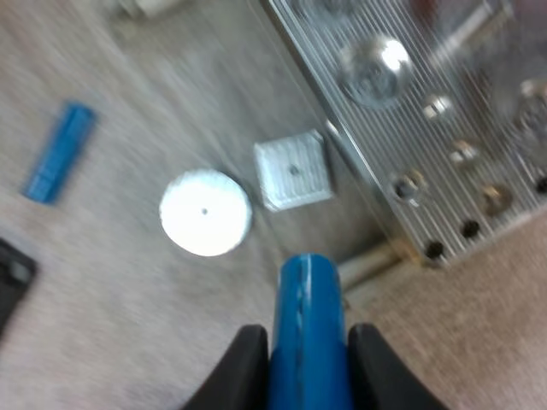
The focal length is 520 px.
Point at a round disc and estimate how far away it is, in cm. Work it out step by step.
Position in the image: (206, 213)
Edges: (165, 192), (246, 233)
Apparent span = sqrt((246 - 165)^2 + (233 - 192)^2) = 91 px
Real span ≈ 5.3 cm
Depth = focal length * real span / apparent span = 520 * 5.3 / 91 = 30.3 cm
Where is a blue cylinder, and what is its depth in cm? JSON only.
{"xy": [308, 367], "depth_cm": 9.6}
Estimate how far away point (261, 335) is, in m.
0.101
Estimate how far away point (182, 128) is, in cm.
33.4
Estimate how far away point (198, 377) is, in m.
0.327
